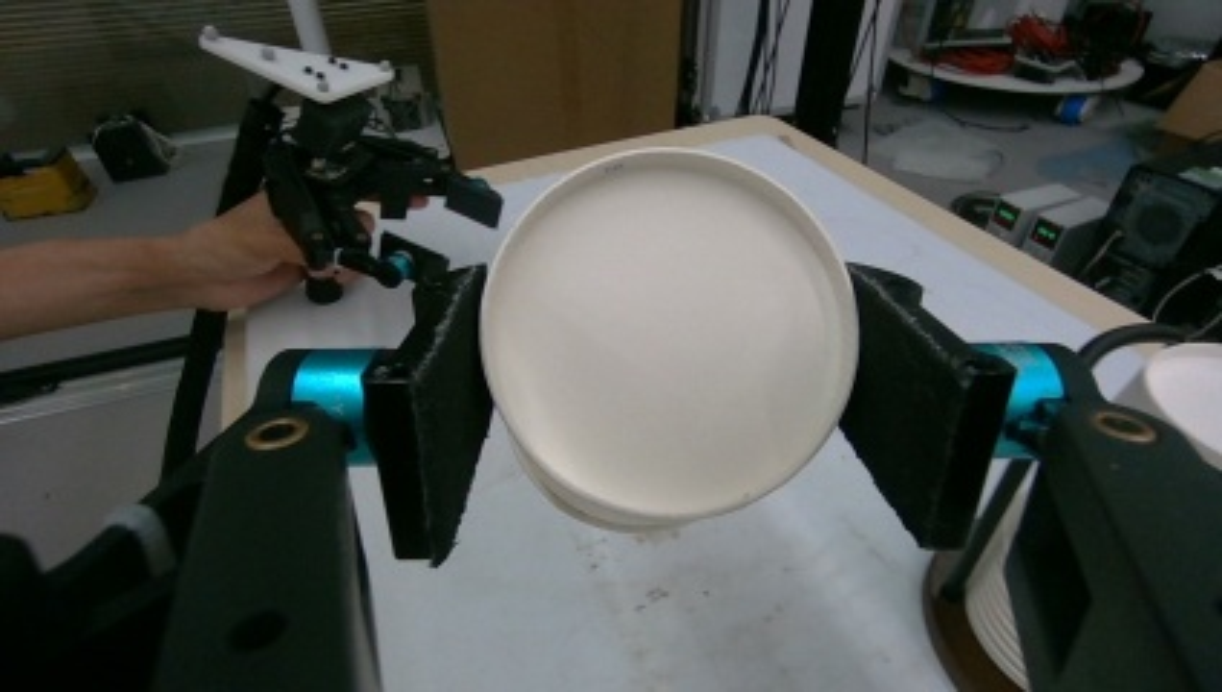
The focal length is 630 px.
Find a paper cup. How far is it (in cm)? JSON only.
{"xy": [667, 321], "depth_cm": 9.9}
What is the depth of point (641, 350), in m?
0.098
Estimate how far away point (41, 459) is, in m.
1.264
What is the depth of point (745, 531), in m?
0.291
